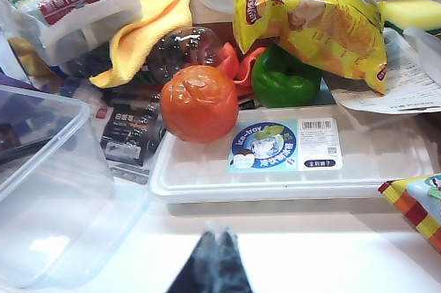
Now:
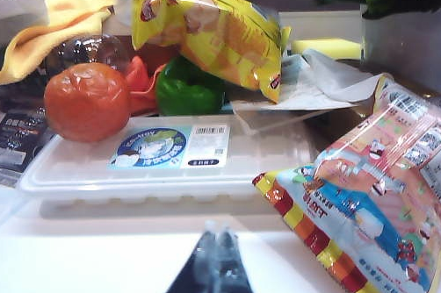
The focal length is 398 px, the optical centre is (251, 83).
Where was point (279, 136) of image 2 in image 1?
[390, 130]
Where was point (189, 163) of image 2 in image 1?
[305, 164]
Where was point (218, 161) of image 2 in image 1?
[334, 162]
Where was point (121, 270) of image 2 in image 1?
[260, 271]
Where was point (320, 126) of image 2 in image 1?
hidden
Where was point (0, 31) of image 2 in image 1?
[99, 30]
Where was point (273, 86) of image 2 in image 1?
[380, 77]
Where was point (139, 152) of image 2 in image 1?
[253, 151]
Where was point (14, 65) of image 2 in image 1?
[121, 67]
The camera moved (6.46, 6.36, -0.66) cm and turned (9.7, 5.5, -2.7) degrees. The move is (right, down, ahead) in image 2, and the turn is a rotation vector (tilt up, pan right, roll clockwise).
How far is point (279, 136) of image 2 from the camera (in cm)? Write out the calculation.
In image 1: (390, 130)
Lens distortion: small
Corrected for the turn = (390, 130) rotated by (-9.7, -5.5, 2.7) degrees = (349, 204)
Disparity in x = 349 - 279 = 70 px
Pixels from centre = 349 - 251 = 98 px
Depth = (focal length × move right - pixels from centre × move ahead) / disparity = (398 × 6.46 - 98 × (-0.66)) / 70 = (2571.08 - (-64.68)) / 70 = 2635.76 / 70 = 37.7 cm
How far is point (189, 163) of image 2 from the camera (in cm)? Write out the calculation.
In image 1: (305, 164)
Lens distortion: small
Corrected for the turn = (305, 164) rotated by (-9.7, -5.5, 2.7) degrees = (262, 238)
Disparity in y = 238 - 163 = 75 px
Pixels from centre = 238 - 83 = 155 px
Depth = (focal length × move down - pixels from centre × move ahead) / disparity = (398 × 6.36 - 155 × (-0.66)) / 75 = (2531.28 - (-102.3)) / 75 = 2633.58 / 75 = 35.1 cm
